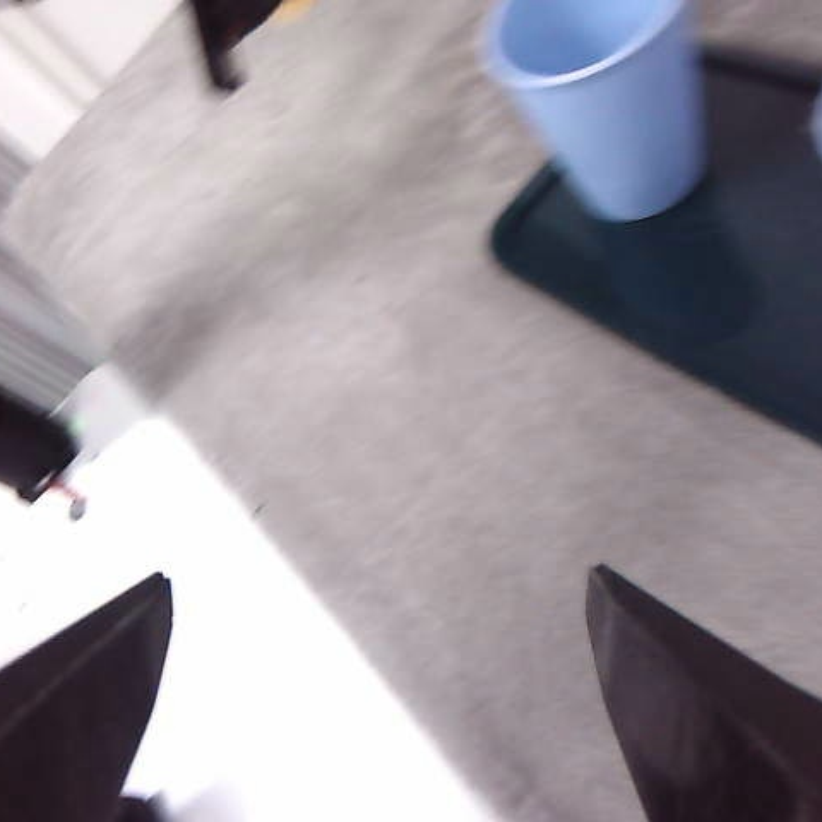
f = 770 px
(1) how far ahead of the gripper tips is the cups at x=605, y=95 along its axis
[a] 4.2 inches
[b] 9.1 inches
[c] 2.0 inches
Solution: b
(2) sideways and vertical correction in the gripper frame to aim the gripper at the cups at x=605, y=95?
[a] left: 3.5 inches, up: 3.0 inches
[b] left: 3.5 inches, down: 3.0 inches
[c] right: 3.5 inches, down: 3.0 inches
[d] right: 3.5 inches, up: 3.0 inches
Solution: d
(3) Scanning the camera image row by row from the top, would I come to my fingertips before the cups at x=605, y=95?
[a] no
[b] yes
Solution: a
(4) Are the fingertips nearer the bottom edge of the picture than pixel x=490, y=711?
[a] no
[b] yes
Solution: a
